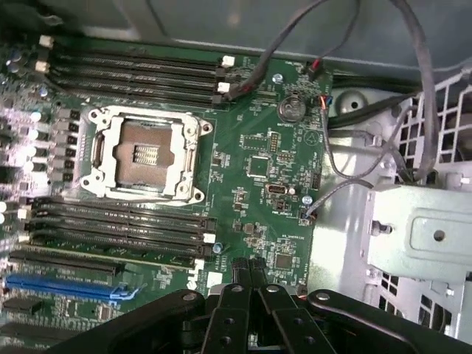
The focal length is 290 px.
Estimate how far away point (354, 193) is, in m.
0.243
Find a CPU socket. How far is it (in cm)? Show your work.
Pixel: (144, 147)
Edges: (93, 149), (195, 160)
Apparent size = √((195 − 93)² + (160 − 149)²) = 103 px
Actual size ≈ 8.4 cm
Depth = focal length × actual size ÷ apparent size = 290 × 8.4 ÷ 103 = 23.7 cm
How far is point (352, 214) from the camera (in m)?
0.243
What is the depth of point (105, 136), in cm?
23.8
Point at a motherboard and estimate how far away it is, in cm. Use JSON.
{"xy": [143, 180], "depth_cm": 23.7}
